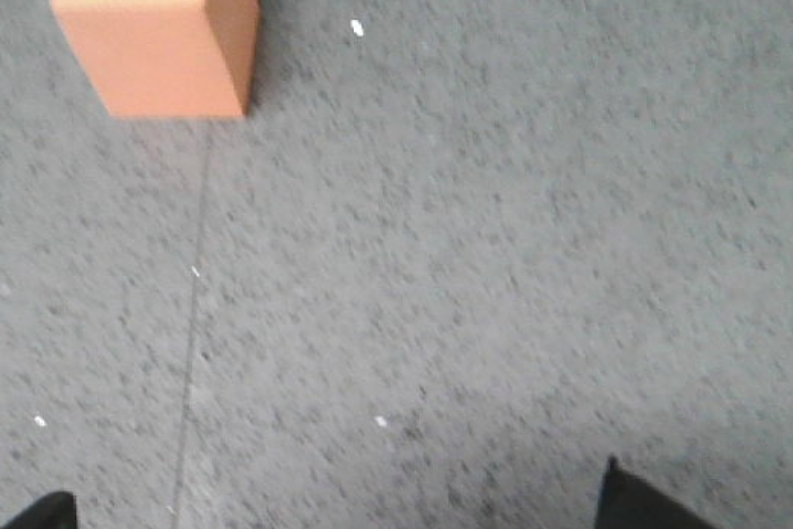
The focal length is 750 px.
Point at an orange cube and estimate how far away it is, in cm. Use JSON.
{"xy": [165, 51], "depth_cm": 29.1}
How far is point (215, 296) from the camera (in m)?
0.295
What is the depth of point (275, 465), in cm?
26.7
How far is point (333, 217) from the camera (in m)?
0.303
